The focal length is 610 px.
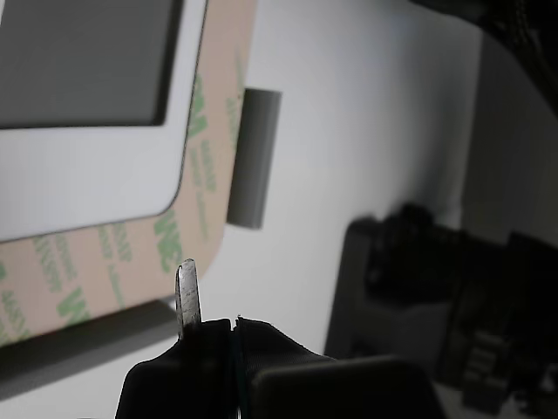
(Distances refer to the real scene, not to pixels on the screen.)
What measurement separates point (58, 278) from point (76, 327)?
19 mm

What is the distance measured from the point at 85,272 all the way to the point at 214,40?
0.321ft

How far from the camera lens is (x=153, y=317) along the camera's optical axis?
0.699ft

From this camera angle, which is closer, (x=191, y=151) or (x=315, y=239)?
(x=191, y=151)

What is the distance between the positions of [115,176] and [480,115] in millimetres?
393

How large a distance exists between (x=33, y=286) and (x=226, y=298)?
0.109 metres

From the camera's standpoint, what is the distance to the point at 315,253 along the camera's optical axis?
0.326 m

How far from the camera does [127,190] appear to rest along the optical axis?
0.656 ft

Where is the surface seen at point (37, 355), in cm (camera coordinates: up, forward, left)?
(-4.1, 16.9, 7.9)

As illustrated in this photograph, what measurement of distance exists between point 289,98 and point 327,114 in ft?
0.126

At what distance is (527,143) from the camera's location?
1.641 feet

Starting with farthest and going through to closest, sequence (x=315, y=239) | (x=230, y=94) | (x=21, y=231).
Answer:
1. (x=315, y=239)
2. (x=230, y=94)
3. (x=21, y=231)

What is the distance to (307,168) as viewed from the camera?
29.9cm

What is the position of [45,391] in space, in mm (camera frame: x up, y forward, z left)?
(-53, 167, 76)

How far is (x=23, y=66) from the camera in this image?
151mm

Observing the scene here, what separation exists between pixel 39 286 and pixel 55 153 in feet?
0.137

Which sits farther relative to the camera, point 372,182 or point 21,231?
point 372,182

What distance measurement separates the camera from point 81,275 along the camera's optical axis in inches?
7.37

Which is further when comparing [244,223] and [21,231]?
[244,223]

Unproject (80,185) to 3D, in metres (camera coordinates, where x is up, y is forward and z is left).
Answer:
(0.012, 0.181, 0.066)

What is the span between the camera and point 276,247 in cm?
29.1

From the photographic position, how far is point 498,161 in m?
0.513

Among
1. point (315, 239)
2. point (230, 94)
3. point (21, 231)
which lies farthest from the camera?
point (315, 239)
